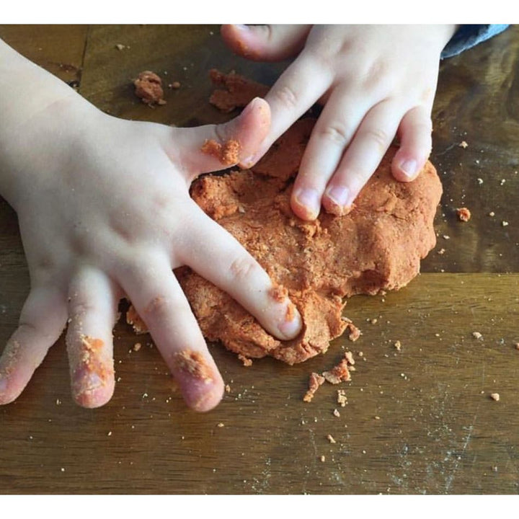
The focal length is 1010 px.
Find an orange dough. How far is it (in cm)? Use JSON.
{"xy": [310, 246], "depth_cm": 34.6}
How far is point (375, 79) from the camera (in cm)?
37.4
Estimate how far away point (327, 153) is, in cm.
35.9
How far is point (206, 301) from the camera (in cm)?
33.8
